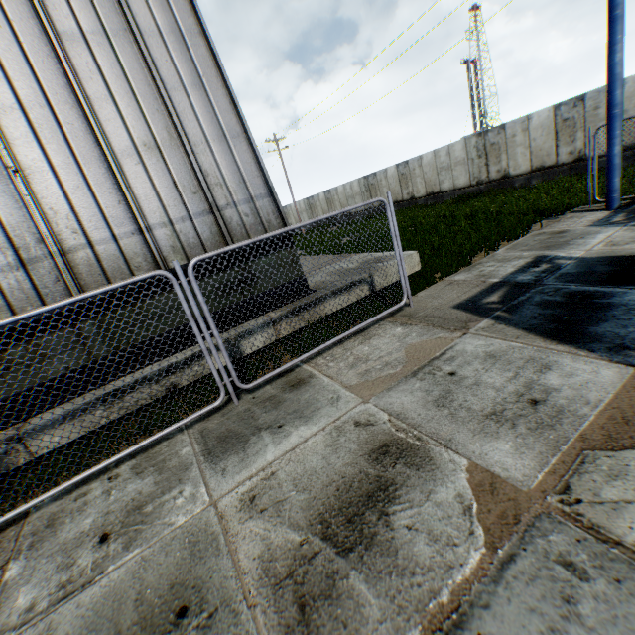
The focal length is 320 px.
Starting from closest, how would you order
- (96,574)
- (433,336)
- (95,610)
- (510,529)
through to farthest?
(510,529), (95,610), (96,574), (433,336)

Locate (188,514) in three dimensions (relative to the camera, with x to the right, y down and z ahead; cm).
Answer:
(-125, 190, 306)

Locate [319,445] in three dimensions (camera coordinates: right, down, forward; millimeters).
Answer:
(27, 1381, 3412)

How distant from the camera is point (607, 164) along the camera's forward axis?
8297 millimetres

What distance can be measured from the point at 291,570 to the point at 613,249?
25.1 feet

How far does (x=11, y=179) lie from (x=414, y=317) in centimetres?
731

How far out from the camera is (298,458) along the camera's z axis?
333 cm

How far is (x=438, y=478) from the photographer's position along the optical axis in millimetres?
2648

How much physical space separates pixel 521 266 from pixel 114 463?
7973mm

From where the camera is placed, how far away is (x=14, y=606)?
2.68 m

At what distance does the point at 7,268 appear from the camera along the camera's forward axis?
17.2ft

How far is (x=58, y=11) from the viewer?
228 inches

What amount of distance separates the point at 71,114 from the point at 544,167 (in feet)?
68.2

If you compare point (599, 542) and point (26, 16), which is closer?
point (599, 542)

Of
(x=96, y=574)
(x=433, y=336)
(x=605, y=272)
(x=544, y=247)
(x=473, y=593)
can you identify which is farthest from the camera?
(x=544, y=247)

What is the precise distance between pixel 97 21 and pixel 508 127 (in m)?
19.7

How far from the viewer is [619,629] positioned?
5.21 ft

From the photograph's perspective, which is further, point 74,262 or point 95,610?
point 74,262

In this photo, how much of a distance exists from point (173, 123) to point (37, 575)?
7.30 metres

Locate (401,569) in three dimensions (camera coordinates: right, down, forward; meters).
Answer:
(0.56, 1.67, 2.11)

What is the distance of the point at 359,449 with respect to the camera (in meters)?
3.20

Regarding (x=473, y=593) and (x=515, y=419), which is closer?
(x=473, y=593)

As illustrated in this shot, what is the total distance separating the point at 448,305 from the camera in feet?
19.3
